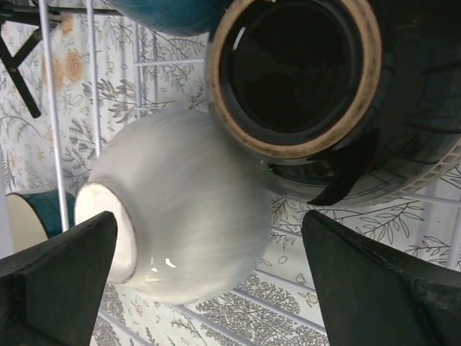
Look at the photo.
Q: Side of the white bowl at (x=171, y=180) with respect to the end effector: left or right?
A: left
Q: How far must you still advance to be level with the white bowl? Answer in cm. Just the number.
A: 1.3
